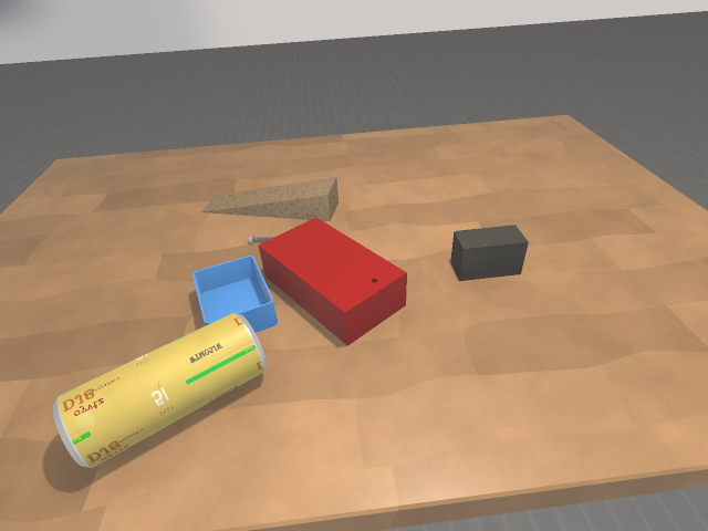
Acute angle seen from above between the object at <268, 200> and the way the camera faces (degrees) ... 76 degrees
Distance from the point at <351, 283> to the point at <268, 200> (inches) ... 8.5 inches
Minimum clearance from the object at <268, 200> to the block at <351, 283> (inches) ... 2.1 inches
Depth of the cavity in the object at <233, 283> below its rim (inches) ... 1.0 inches
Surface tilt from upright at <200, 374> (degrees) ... 36 degrees
